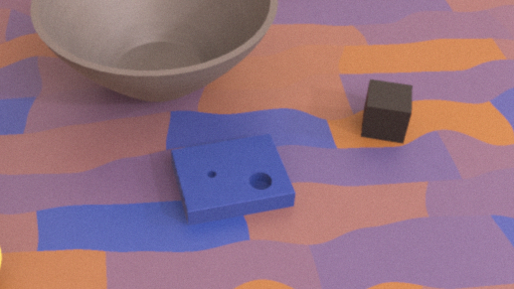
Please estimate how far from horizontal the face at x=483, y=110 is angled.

0°

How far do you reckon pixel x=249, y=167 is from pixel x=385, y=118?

9.3 cm

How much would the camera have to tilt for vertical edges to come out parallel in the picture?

46°

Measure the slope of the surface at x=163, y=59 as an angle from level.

0°

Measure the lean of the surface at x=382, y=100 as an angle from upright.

90°

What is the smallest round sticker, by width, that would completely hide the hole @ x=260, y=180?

1.4 cm

